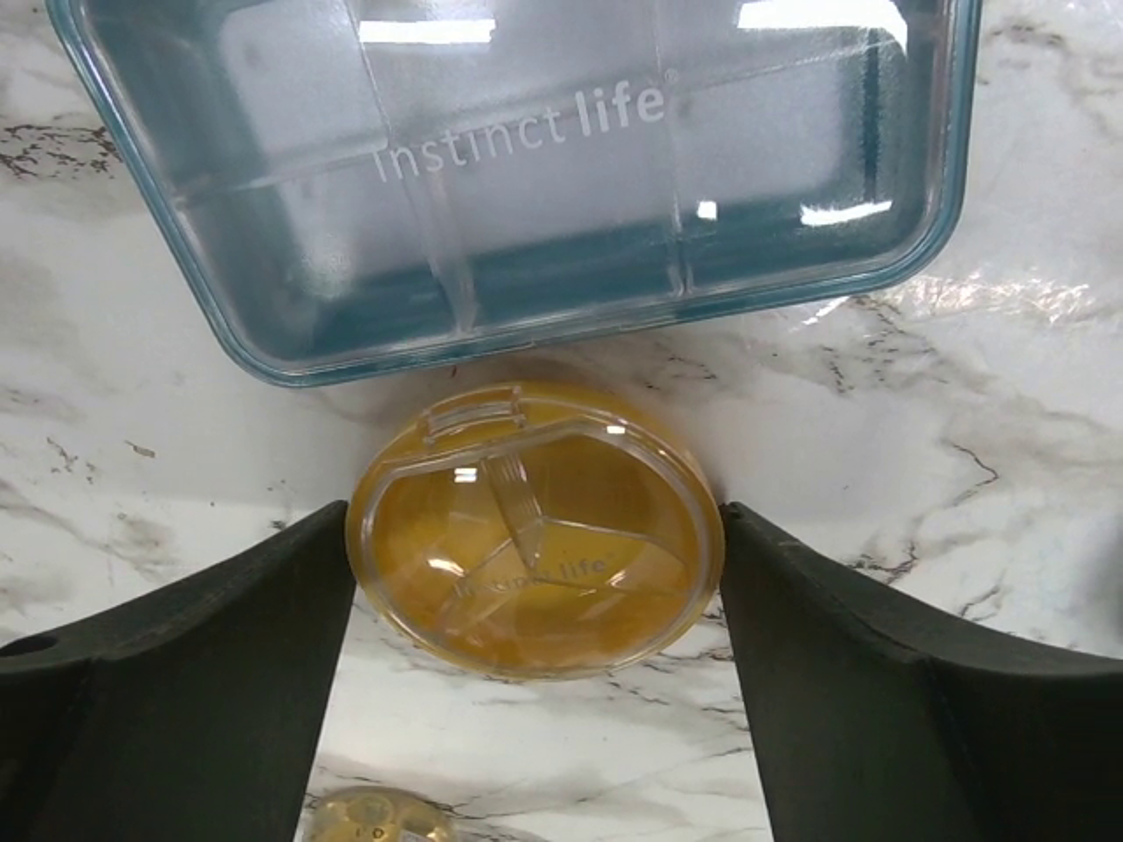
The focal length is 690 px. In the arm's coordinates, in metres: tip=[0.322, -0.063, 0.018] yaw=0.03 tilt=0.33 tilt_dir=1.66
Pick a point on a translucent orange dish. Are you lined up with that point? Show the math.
Translucent orange dish: at (536, 527)
Going straight down, the gripper lands at: (536, 515)
Offset right in the image: about 0.001 m
Offset up in the image: about 0.007 m
Image right, in the arm's axes = (cos(yaw), sin(yaw)) = (cos(0.03), sin(0.03)) = (1.000, 0.030)
Image up, in the arm's axes = (-sin(yaw), cos(yaw)) = (-0.030, 1.000)
Move = offset right * image right + offset up * image up = 0.001 * (1.000, 0.030) + 0.007 * (-0.030, 1.000) = (0.001, 0.007) m
Goal = tip + move = (0.322, -0.063) + (0.001, 0.007) = (0.323, -0.056) m
Distance to move = sqrt(0.001^2 + 0.007^2) = 0.007 m
Lined up (within 0.02 m)? 0.007 < 0.02, so yes
